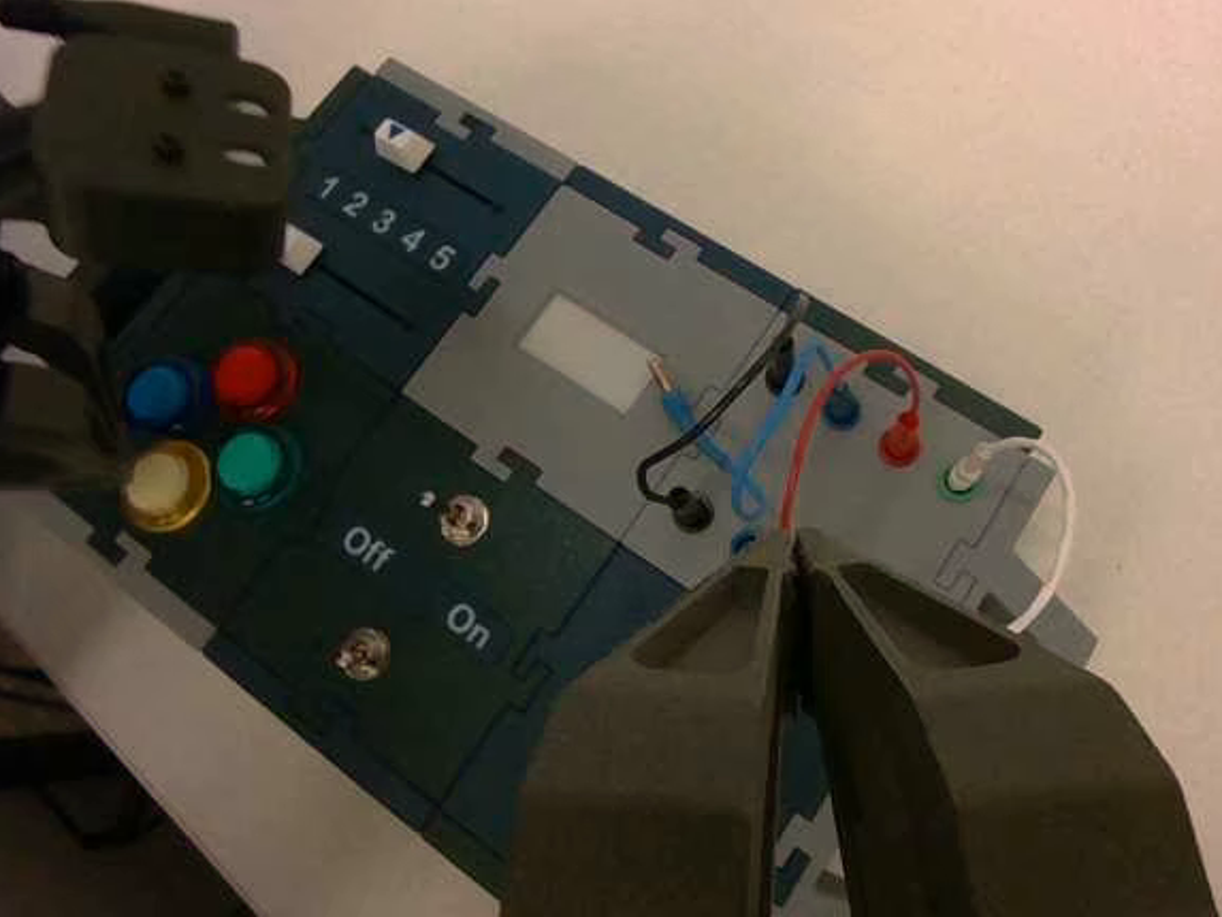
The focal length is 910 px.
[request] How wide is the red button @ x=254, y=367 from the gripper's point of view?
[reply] ~2.8cm
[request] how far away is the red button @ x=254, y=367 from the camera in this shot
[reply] ~32.3cm
